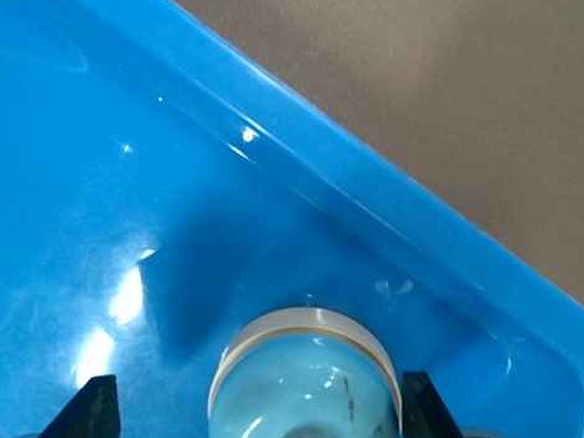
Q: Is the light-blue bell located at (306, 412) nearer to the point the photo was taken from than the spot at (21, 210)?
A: yes
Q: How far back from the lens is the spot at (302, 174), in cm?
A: Its depth is about 13.3 centimetres.
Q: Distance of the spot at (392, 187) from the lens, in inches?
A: 5.1 inches or so.
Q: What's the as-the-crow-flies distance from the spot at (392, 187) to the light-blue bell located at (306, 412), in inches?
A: I'd say 2.6 inches.
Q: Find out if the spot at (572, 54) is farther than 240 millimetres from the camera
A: no
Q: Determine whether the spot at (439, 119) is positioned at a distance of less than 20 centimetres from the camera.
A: yes
